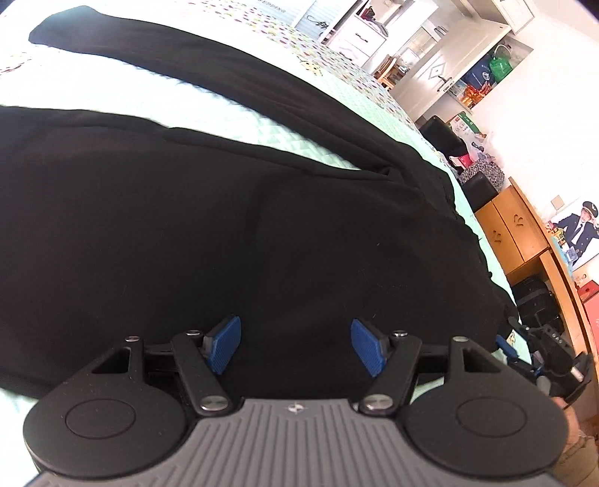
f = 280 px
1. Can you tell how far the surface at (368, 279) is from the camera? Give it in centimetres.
24.0 centimetres from the camera.
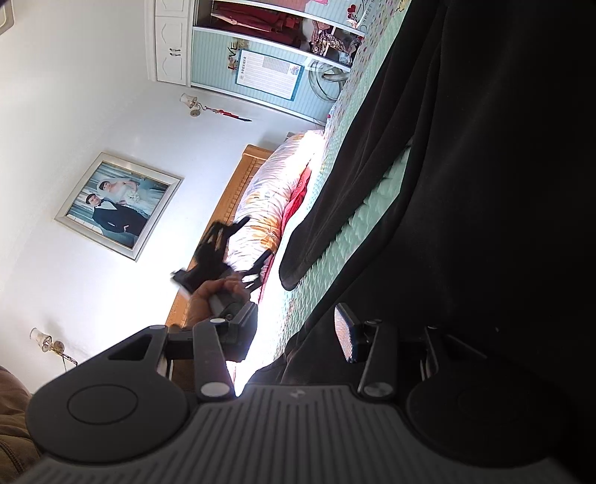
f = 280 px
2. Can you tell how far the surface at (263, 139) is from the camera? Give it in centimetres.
232.6 centimetres from the camera.
